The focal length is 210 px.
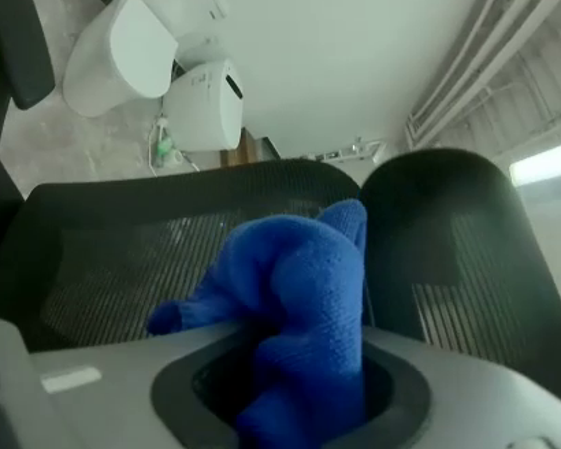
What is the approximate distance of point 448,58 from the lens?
52.01 inches

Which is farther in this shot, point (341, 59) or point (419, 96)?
point (419, 96)

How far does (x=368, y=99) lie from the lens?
2.087 m

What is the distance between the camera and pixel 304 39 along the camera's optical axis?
4.152 feet

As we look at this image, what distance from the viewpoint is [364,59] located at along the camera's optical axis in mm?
1482

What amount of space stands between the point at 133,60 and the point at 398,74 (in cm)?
230.1

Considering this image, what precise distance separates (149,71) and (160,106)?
73.9cm

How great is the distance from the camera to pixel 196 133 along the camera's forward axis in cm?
128.6

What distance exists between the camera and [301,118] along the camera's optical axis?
7.949ft

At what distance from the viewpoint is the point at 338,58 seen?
1473mm

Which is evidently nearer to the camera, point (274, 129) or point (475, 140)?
point (475, 140)

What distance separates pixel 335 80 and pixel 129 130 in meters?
1.854

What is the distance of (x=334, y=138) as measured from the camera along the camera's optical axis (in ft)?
10.097

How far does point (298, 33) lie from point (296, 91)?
686mm

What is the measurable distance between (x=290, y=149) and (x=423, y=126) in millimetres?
2041

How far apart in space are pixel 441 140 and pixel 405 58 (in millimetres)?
1409

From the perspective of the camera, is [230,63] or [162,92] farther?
[230,63]

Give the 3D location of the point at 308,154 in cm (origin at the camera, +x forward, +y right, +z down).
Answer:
(355.8, 49.2, -126.6)

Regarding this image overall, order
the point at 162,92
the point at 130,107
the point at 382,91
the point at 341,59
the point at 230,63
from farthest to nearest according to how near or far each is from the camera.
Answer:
the point at 382,91
the point at 341,59
the point at 230,63
the point at 130,107
the point at 162,92

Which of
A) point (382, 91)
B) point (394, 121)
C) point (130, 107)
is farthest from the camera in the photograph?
point (394, 121)

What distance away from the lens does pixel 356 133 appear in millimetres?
2948

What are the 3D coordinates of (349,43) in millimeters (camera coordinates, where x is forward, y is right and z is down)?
(1303, 541, -1500)

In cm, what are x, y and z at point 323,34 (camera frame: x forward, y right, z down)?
(122.9, 30.4, -147.2)
